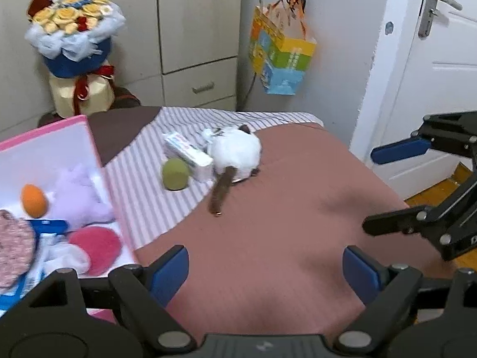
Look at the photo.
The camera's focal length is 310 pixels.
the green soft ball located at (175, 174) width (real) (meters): 0.043
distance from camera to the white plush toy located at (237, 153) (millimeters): 422
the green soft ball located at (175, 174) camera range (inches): 16.2
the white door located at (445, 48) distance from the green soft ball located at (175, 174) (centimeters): 92.8
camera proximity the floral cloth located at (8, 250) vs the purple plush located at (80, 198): floral cloth
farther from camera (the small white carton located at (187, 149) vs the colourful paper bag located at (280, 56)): colourful paper bag
